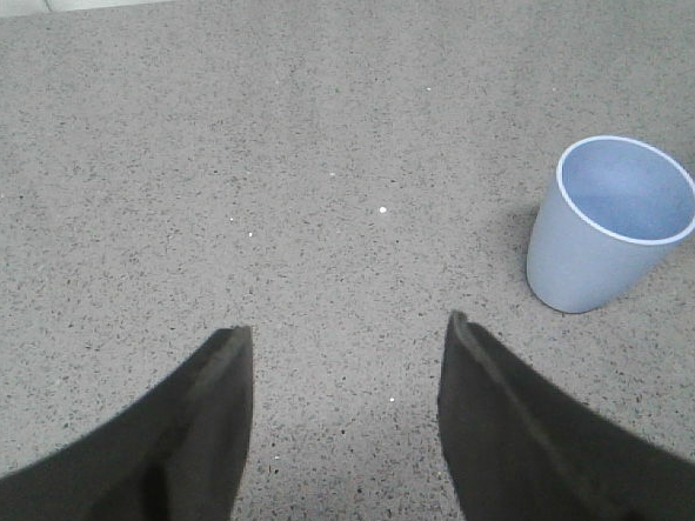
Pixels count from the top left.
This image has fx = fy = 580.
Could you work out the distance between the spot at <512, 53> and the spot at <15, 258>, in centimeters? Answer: 46.0
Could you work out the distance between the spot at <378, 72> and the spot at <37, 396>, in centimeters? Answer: 37.6
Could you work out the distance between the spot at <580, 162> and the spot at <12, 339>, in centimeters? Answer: 37.3
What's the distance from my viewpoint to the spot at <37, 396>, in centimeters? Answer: 35.5
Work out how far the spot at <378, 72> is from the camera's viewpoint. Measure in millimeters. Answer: 527
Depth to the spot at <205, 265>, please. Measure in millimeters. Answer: 409
